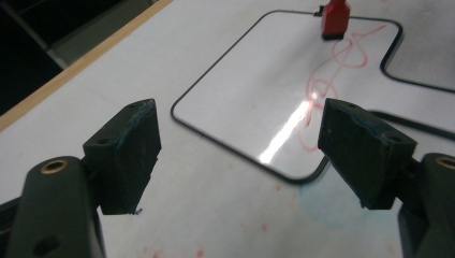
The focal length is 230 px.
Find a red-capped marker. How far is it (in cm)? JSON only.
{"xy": [337, 10], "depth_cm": 22.7}
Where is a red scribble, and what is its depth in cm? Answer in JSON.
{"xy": [321, 88], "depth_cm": 20.5}
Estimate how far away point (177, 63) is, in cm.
30.0
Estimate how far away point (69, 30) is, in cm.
138.6
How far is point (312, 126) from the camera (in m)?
0.183
